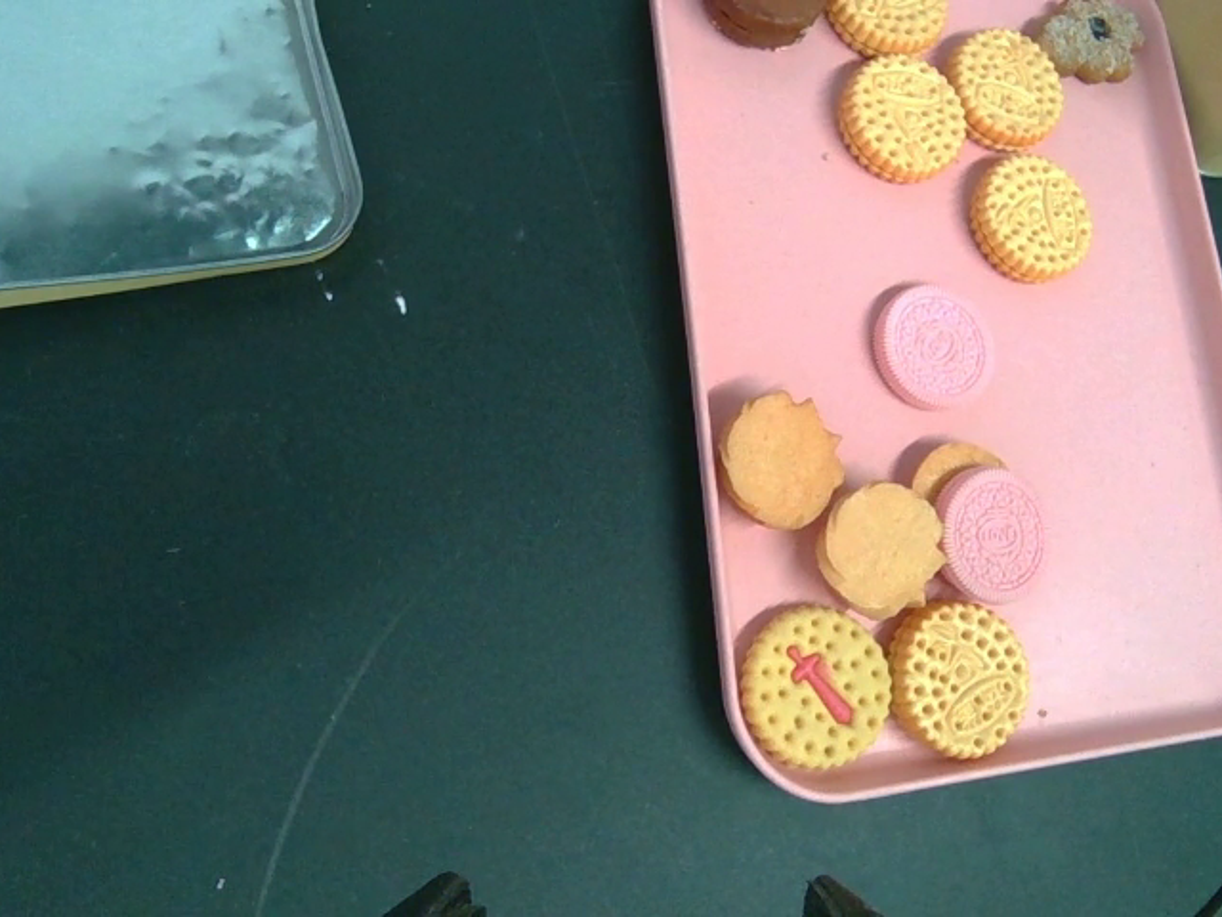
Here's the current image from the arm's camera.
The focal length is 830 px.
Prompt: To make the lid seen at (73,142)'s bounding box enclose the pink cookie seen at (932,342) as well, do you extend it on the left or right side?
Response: right

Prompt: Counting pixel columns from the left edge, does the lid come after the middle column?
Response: no

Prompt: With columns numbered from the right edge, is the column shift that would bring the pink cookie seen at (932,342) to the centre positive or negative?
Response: positive

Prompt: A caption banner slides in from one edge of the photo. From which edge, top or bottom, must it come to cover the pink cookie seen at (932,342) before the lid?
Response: bottom

